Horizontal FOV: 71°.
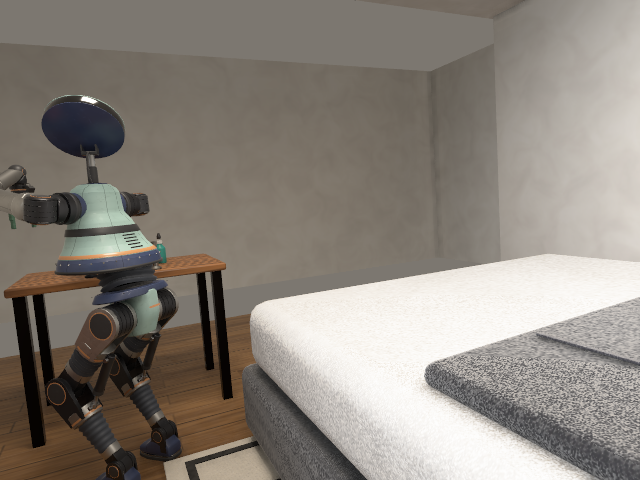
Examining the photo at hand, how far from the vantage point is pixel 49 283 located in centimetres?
208.7

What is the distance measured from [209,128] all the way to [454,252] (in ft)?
12.827

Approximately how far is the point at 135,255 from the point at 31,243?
384.4cm

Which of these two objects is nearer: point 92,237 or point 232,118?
point 92,237

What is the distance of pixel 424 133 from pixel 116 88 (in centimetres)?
425.6

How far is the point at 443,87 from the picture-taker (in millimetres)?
6530

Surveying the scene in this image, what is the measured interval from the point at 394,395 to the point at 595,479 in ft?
1.339

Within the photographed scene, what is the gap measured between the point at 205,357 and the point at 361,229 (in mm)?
3857

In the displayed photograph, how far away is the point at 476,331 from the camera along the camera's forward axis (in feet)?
4.276

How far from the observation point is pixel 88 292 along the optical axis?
496.7cm

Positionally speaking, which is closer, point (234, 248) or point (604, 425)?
point (604, 425)

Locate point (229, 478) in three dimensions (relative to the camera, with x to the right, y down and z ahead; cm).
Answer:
(-35.0, 92.1, 172.1)

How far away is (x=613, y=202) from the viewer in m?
3.801

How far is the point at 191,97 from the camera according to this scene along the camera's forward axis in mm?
5311

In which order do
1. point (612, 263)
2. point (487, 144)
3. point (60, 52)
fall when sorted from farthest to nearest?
point (487, 144) → point (60, 52) → point (612, 263)

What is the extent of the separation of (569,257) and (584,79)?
232.4cm

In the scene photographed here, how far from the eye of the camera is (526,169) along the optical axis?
4.557 metres

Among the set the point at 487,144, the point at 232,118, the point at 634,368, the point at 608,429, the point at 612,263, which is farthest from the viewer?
the point at 487,144

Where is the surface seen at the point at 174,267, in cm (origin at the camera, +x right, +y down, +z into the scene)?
(-76.3, 14.4, 233.7)

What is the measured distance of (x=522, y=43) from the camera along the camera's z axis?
4446 mm

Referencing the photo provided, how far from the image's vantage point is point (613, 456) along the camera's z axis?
0.606 m

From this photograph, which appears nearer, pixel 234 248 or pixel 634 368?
pixel 634 368

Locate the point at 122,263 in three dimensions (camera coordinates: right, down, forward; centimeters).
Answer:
(-72.1, 8.6, 162.7)
